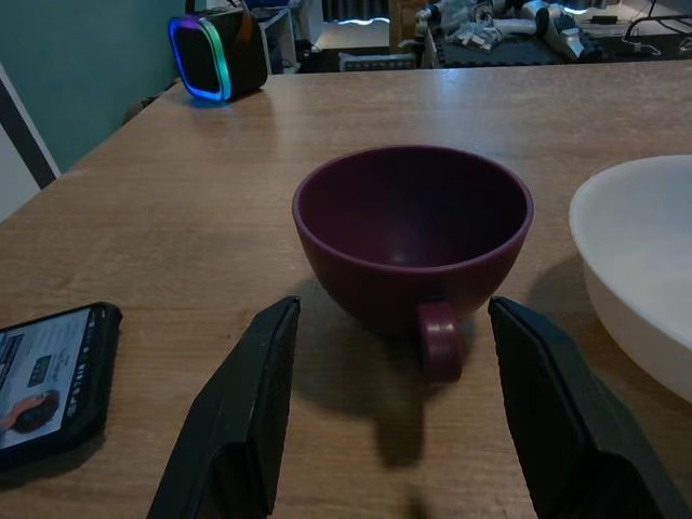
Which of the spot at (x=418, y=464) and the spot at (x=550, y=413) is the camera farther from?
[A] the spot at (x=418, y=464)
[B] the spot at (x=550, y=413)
A

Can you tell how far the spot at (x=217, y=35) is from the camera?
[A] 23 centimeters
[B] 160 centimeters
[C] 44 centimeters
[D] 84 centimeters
C

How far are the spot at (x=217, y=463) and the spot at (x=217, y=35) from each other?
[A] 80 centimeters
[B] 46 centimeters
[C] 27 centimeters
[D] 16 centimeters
B

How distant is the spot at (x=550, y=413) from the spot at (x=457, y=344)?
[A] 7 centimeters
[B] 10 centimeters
A

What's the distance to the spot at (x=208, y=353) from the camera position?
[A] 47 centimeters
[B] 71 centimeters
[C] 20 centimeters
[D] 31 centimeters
C

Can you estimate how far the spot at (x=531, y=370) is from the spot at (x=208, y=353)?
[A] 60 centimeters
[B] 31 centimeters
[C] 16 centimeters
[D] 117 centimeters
C

